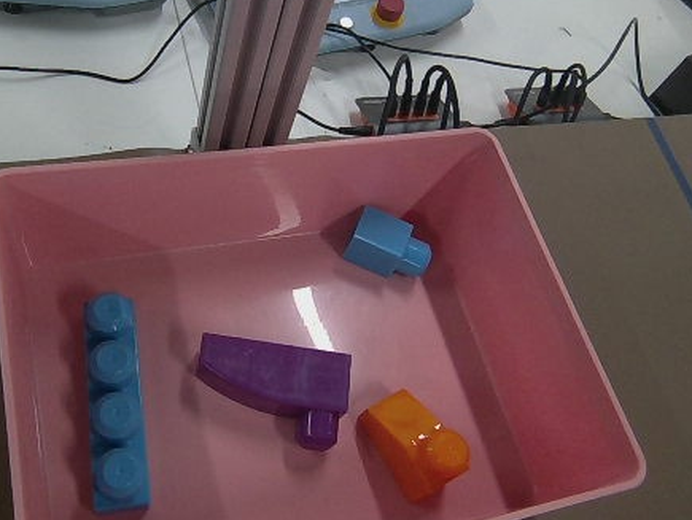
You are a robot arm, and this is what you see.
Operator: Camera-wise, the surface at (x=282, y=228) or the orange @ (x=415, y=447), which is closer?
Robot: the orange @ (x=415, y=447)
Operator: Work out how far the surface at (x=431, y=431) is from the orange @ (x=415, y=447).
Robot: approx. 1.4cm
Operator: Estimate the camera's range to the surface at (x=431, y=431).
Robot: approx. 45.6cm
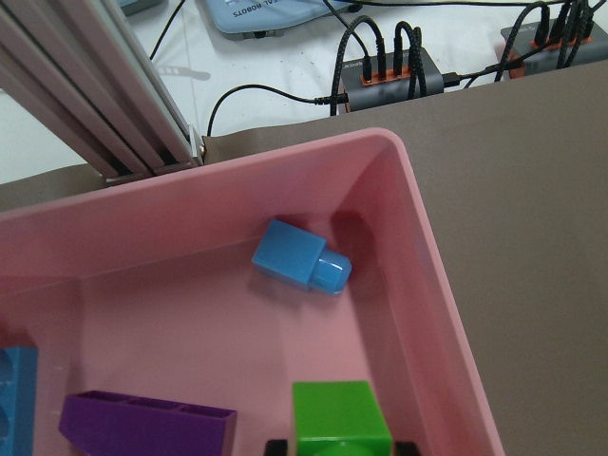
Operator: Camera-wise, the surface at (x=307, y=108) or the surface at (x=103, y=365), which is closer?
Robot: the surface at (x=103, y=365)
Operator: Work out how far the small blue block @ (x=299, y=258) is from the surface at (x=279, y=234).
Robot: approx. 2.1cm
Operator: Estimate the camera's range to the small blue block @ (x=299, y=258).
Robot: approx. 26.9cm
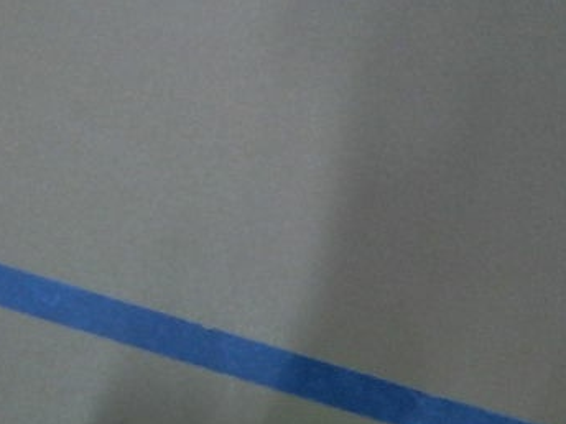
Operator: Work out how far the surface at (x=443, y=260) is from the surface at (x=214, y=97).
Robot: approx. 6.8cm
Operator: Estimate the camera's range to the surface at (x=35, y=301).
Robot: approx. 18.5cm
